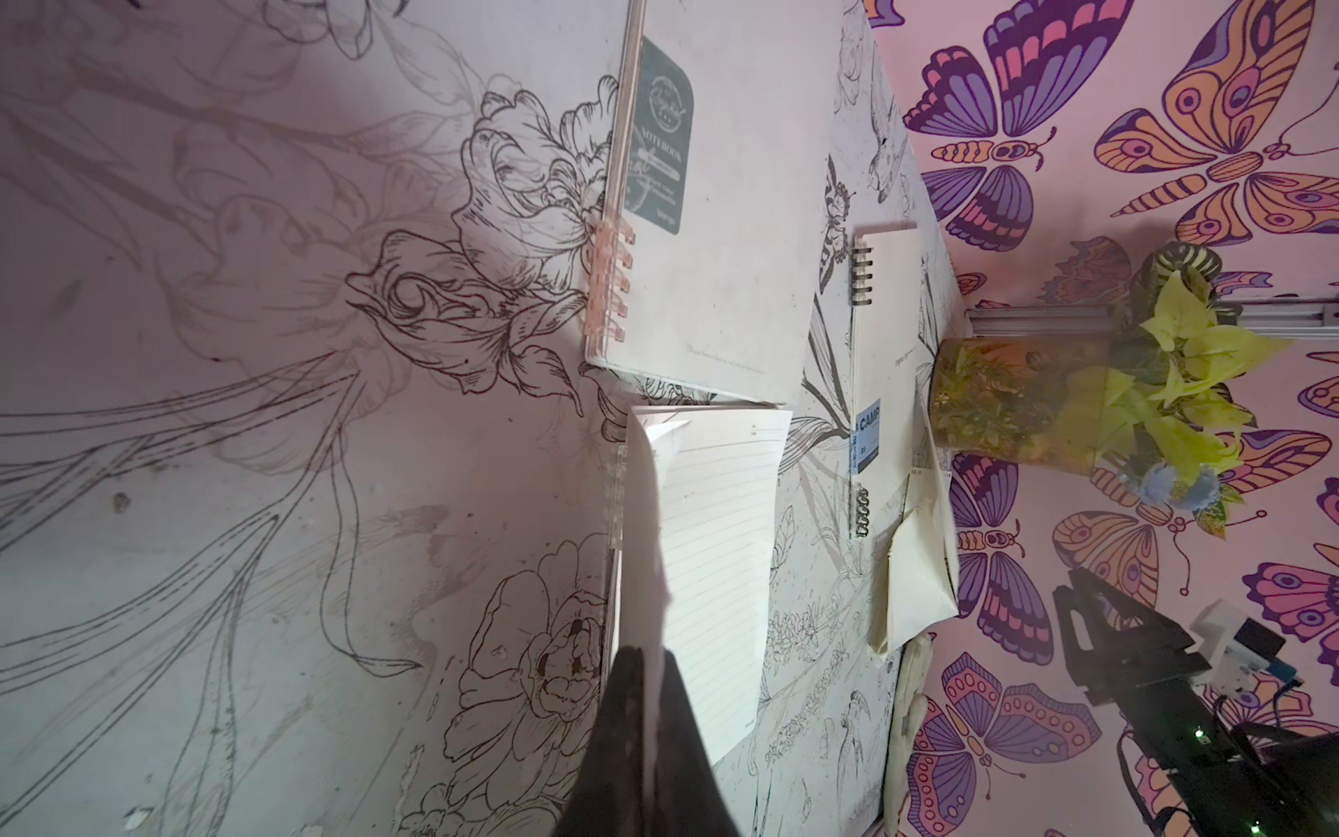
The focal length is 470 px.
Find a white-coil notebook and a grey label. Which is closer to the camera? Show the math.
White-coil notebook: at (886, 254), depth ≈ 42.6 cm
Grey label: at (662, 114), depth ≈ 20.6 cm
Compare the depths: 20.6 < 42.6
Closer: grey label
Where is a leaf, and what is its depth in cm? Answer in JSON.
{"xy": [1183, 318], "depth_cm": 43.0}
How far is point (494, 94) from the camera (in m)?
0.155
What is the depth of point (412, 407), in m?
0.146
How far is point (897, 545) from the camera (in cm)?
54.9
